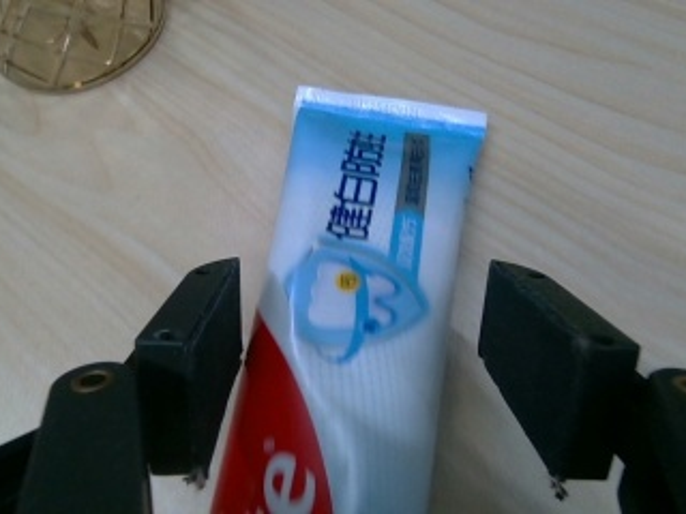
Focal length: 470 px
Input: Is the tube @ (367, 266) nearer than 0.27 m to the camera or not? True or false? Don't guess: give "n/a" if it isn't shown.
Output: True
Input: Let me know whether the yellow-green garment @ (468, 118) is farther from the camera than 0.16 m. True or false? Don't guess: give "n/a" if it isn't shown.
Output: n/a
